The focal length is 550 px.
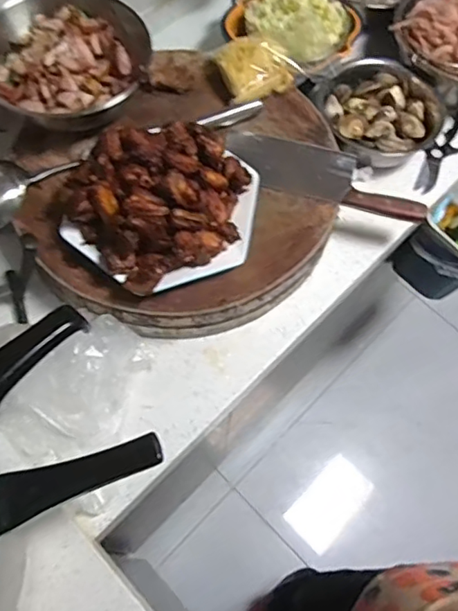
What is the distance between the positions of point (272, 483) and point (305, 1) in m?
1.15

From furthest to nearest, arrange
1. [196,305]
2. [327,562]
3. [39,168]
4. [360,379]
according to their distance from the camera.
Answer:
[360,379] > [327,562] > [39,168] > [196,305]

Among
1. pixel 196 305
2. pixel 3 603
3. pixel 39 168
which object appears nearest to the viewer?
pixel 3 603

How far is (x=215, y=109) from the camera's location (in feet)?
2.74

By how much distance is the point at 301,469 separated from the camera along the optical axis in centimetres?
151.7

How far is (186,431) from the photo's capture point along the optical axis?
0.72 m

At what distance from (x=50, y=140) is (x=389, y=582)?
760mm

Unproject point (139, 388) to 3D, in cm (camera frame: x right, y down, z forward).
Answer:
(-11.8, 10.9, 73.3)

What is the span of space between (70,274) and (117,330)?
10.0cm

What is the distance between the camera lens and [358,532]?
1471 mm

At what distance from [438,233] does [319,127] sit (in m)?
0.32

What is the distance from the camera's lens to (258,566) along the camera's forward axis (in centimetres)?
141.9

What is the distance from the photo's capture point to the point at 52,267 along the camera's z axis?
2.347ft

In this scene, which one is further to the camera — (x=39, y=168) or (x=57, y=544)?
(x=39, y=168)

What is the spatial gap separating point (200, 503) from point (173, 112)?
1.00 meters

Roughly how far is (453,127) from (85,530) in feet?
2.75

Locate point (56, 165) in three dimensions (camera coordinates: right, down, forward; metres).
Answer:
(-0.246, -0.200, 0.783)

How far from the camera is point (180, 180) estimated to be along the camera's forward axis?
0.65 metres

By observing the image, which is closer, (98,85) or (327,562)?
(98,85)

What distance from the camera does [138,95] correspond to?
833 millimetres

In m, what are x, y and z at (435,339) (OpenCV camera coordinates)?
(0.610, 0.098, 1.622)

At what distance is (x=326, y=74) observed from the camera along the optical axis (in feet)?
2.67

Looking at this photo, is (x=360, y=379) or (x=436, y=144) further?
(x=360, y=379)
